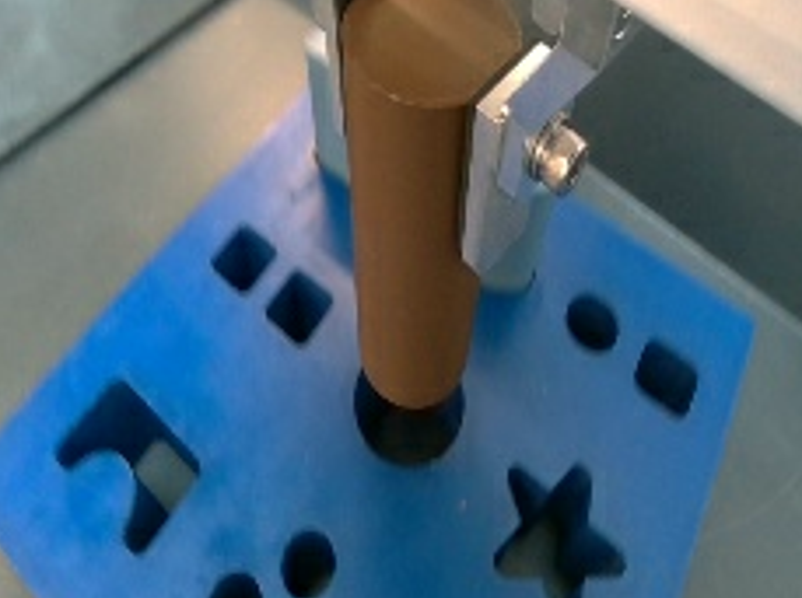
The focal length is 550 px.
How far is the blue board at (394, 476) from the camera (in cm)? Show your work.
Physical size ≈ 24.1 cm
Edges: (68, 358), (680, 580)
Apparent size = sqrt((680 - 68)^2 + (580 - 358)^2) = 651 px
Distance from the camera = focal length * physical size / apparent size = 550 * 24.1 / 651 = 20.4 cm
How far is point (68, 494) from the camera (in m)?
0.197
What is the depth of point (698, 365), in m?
0.224
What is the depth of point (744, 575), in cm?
23.6
